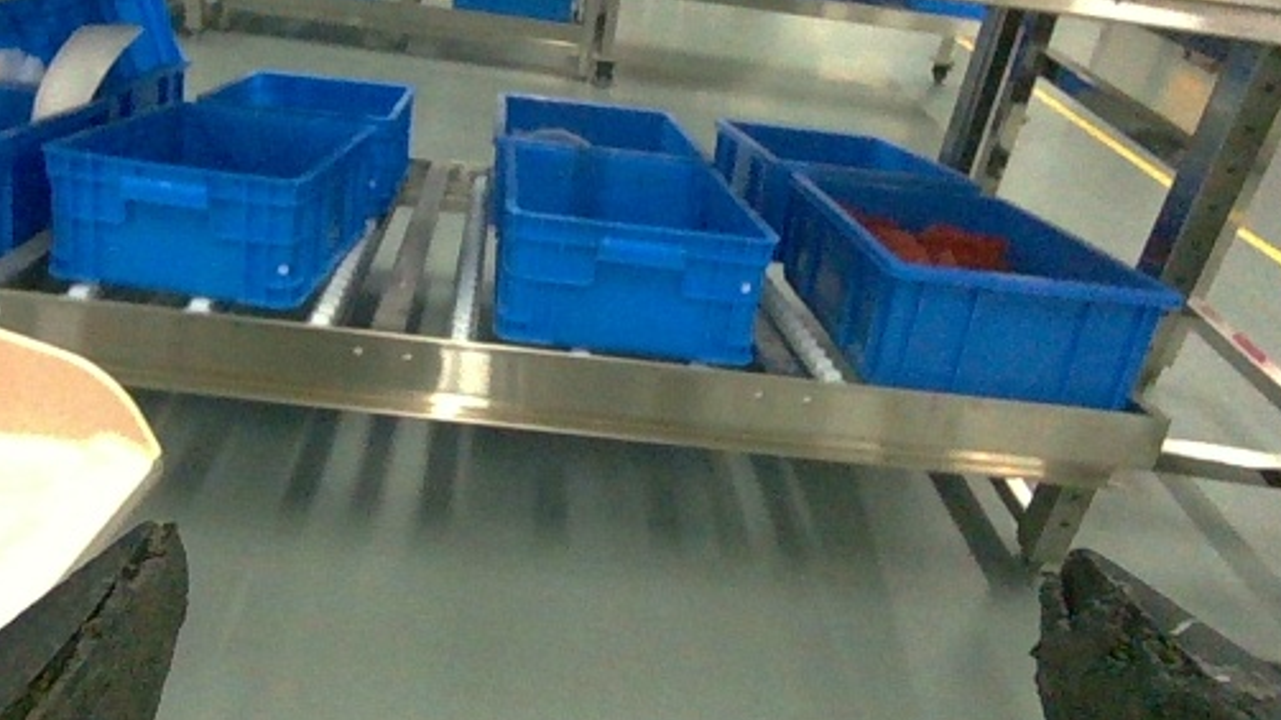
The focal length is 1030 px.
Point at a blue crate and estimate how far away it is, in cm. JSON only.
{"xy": [1055, 330], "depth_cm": 120.4}
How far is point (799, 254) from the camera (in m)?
1.524
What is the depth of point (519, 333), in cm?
121.9
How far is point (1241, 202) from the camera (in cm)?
126.8
